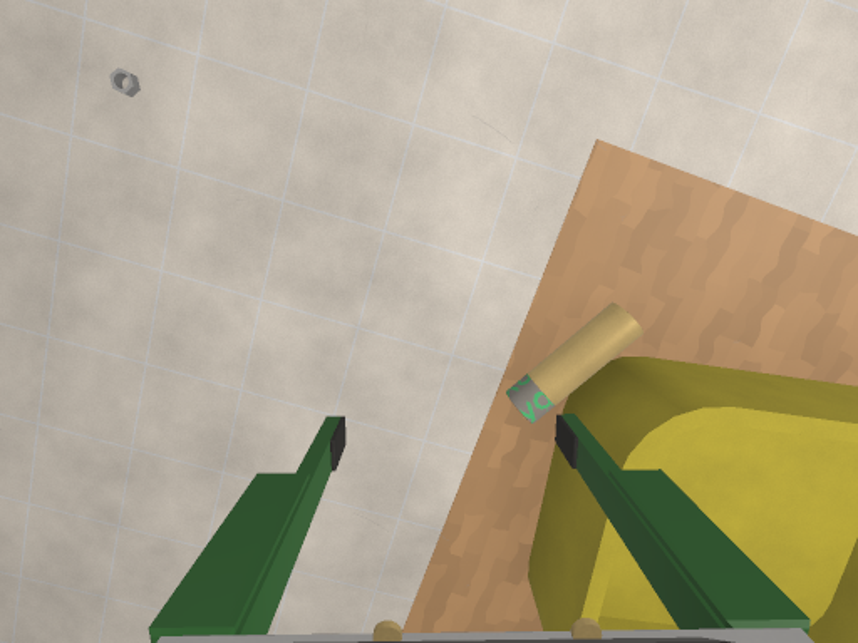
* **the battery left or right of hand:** right
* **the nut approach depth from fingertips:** 5.0cm
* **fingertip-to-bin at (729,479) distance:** 17.4cm
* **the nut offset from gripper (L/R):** left: 15.2cm
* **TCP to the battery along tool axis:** 3.0cm
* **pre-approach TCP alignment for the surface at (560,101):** right: 5.3cm and up: 14.1cm
